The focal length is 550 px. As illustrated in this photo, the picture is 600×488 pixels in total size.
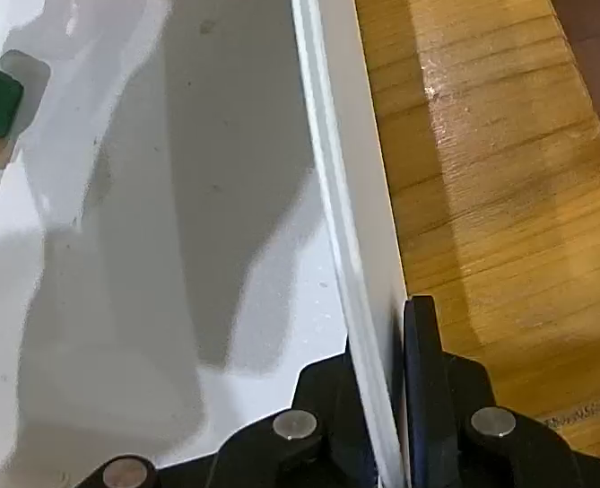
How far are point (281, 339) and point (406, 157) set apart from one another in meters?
0.069

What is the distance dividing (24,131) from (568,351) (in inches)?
8.74

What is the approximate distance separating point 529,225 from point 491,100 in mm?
40

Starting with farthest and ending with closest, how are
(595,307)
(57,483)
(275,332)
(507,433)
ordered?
1. (57,483)
2. (275,332)
3. (595,307)
4. (507,433)

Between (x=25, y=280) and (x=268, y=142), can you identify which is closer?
(x=268, y=142)

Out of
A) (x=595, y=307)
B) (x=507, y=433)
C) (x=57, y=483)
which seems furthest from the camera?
(x=57, y=483)

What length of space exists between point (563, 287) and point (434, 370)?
8.1cm

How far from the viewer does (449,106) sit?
0.527ft

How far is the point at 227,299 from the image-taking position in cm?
18.1

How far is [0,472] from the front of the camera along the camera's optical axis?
22.1 cm

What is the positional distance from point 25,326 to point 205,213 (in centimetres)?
10.1

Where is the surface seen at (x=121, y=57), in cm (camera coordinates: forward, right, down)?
(19.7, -7.1, -6.8)

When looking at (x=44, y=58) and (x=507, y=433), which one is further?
(x=44, y=58)

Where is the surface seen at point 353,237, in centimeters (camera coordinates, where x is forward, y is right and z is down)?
(8.5, 0.8, -0.1)

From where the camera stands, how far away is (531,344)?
153 mm

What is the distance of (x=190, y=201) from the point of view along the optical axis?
0.186 m

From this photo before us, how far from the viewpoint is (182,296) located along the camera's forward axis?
0.187 m

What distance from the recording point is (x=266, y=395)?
6.97 inches

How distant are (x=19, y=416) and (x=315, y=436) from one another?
0.629ft

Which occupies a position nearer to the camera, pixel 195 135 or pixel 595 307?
pixel 595 307

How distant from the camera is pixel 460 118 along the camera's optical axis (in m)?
0.160

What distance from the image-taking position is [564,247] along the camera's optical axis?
0.150 meters

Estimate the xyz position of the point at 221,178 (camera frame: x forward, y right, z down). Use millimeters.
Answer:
(182, -26, -21)
